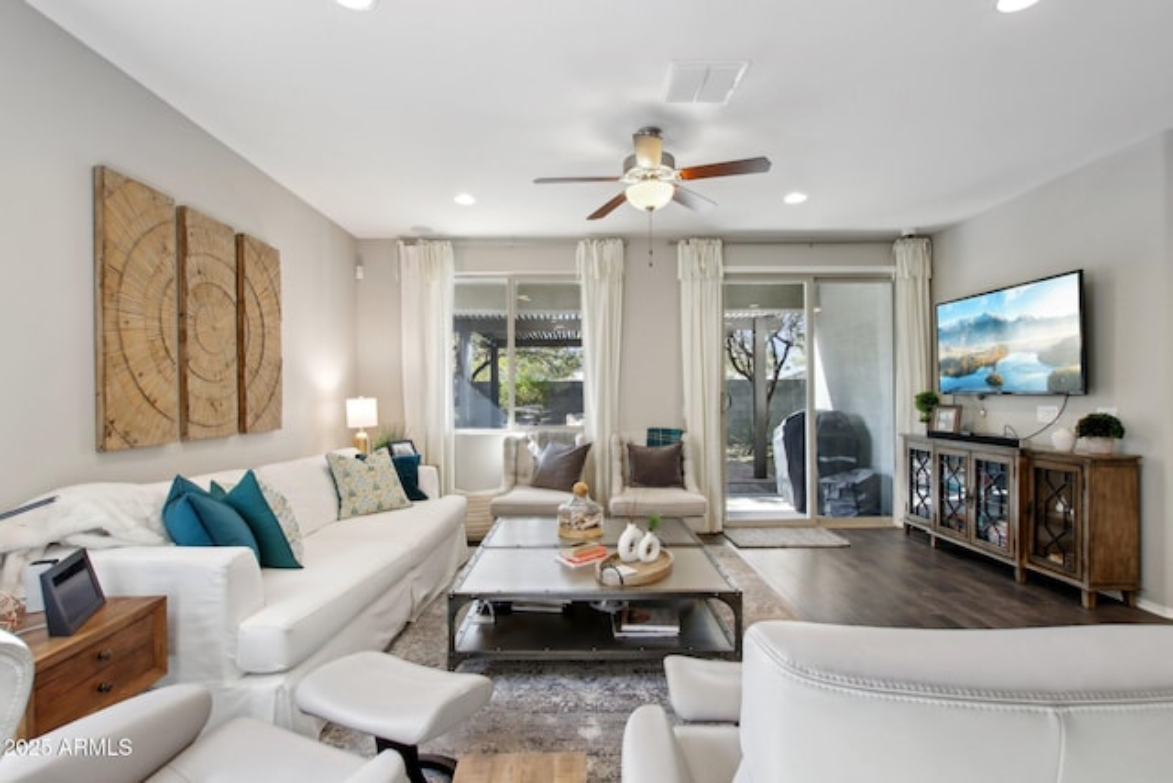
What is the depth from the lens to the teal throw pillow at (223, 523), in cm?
215.2
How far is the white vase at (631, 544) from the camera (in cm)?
254.9
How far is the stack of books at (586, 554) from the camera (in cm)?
266.4
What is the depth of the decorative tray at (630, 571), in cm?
236.7
